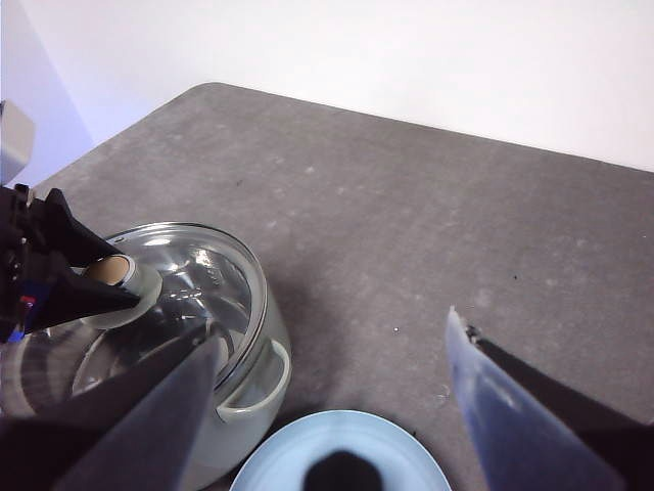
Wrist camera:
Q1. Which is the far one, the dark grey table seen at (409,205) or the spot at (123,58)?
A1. The spot at (123,58).

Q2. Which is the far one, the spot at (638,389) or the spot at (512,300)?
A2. The spot at (512,300).

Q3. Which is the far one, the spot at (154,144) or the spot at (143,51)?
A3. The spot at (143,51).

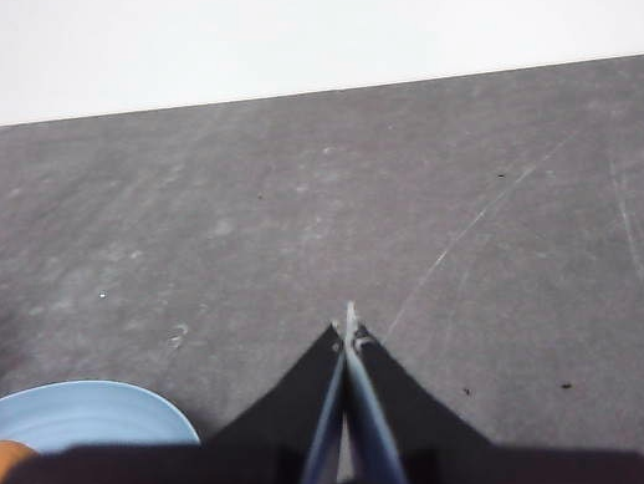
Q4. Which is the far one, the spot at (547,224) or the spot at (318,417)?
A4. The spot at (547,224).

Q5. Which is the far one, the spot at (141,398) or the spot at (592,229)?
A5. The spot at (592,229).

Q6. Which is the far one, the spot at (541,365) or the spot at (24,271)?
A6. The spot at (24,271).

